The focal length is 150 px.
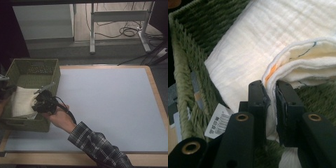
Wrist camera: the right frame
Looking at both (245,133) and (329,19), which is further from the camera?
(329,19)

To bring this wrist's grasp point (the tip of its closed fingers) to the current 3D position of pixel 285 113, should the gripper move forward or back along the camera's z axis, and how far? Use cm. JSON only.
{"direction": "back", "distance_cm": 3.6}

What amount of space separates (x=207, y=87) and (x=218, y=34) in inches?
4.75

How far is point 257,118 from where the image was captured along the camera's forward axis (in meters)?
0.08

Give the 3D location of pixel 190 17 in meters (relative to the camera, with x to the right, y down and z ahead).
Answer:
(-0.095, -0.104, 0.237)

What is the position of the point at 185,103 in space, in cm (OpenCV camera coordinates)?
(-5.3, 1.5, 12.2)

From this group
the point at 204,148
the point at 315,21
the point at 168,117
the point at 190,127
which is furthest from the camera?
the point at 168,117

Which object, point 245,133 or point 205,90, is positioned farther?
point 205,90

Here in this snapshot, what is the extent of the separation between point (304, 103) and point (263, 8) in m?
0.13

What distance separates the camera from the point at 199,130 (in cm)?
11.3

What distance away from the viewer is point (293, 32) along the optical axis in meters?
0.14

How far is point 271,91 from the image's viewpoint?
10.2 centimetres

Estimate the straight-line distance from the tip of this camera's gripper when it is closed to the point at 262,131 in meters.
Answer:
0.04

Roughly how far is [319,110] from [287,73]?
115mm

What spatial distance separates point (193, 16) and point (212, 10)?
0.03 m

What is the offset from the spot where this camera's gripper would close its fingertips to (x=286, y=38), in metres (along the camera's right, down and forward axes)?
(0.022, -0.050, 0.031)

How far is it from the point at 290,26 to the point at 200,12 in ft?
0.52

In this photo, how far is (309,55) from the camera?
11.4 cm

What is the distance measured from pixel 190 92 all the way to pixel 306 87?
0.16 meters

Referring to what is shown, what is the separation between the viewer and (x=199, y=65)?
22.1cm

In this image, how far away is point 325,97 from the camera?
0.20m

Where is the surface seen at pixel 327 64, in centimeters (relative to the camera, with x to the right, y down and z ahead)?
(5.0, -1.3, 9.9)

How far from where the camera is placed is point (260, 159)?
0.19 meters

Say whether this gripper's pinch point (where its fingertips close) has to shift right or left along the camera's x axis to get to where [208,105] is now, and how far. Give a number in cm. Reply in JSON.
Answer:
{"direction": "left", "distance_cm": 6.0}

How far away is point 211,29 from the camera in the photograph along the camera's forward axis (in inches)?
10.47

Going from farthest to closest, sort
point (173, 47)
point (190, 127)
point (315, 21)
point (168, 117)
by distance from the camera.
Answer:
1. point (168, 117)
2. point (173, 47)
3. point (315, 21)
4. point (190, 127)

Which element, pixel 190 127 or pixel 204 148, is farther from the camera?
pixel 190 127
